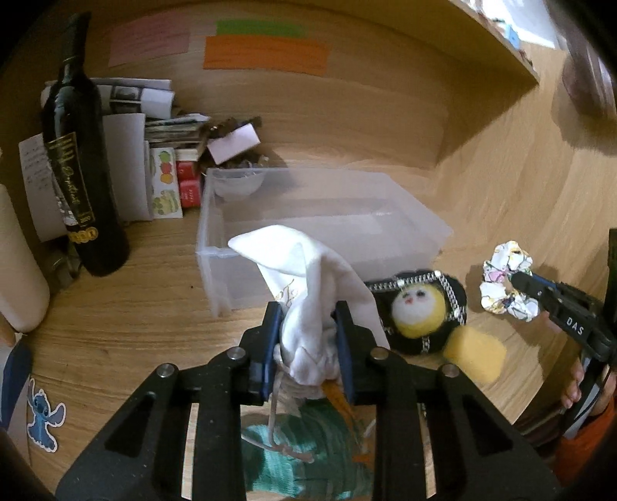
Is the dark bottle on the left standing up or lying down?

The dark bottle is standing upright.

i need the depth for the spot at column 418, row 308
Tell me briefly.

Depth: 170 millimeters.

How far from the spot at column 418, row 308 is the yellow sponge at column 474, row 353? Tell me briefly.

roughly 65 millimeters

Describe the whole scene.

A black gripper reaches over a wooden table towards a white cloth item, with a translucent bin behind it and a teal item below. A dark bottle, papers and small boxes sit at the back left, while a black pouch and a yellow block lie to the right. At the right edge, a hand holds another black gripping tool near a crumpled ball of paper.

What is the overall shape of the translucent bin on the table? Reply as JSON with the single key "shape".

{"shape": "rectangular"}

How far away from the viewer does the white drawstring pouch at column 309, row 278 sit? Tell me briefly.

It's about 110 millimeters away.

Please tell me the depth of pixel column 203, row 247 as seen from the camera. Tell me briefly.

Depth: 148 millimeters.

